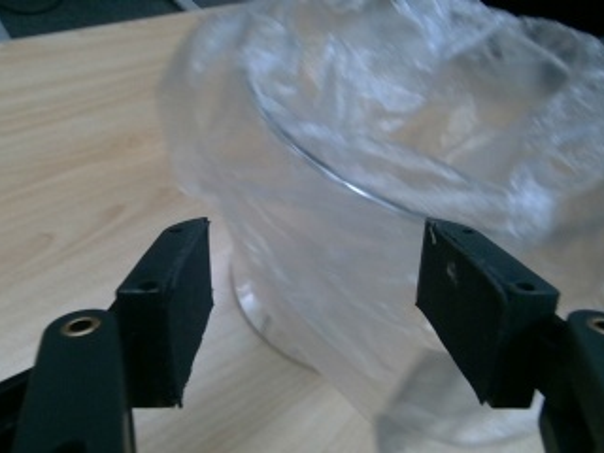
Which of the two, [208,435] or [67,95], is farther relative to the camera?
[67,95]

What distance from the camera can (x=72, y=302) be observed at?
236 mm

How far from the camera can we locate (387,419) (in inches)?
9.38

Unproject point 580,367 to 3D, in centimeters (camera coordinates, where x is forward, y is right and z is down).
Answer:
(6.1, 4.0, 2.0)

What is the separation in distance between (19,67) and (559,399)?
44.6 cm

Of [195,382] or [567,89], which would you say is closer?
[567,89]

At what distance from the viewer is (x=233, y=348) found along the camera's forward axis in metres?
0.244

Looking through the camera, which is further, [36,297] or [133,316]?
[36,297]

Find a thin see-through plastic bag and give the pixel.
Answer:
[404, 123]

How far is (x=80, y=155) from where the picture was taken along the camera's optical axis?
0.306 metres

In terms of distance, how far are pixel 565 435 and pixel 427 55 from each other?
0.632 feet

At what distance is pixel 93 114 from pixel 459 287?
345 millimetres

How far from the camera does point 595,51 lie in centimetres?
19.5

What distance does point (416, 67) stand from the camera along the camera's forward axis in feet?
0.700

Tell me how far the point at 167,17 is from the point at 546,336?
0.502 meters

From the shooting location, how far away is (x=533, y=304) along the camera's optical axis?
0.234ft

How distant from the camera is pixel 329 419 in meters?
0.232

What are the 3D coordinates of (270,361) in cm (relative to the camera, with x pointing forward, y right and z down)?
(24.5, -1.9, 8.1)
